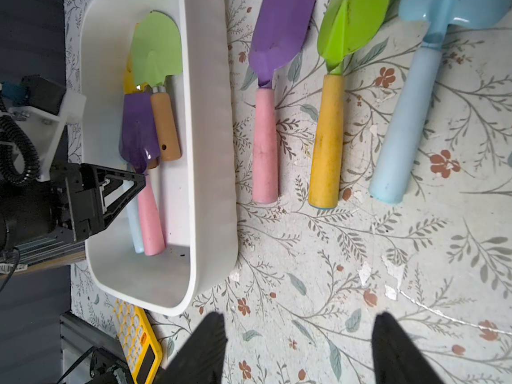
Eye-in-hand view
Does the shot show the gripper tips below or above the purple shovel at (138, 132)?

Below

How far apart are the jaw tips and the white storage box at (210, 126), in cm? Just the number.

23.1

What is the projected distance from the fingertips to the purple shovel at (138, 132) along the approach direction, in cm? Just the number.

29.5

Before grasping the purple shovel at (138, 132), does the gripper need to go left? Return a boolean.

True

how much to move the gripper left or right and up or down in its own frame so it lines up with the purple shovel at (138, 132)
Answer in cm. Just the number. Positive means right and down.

-21.1, 5.7

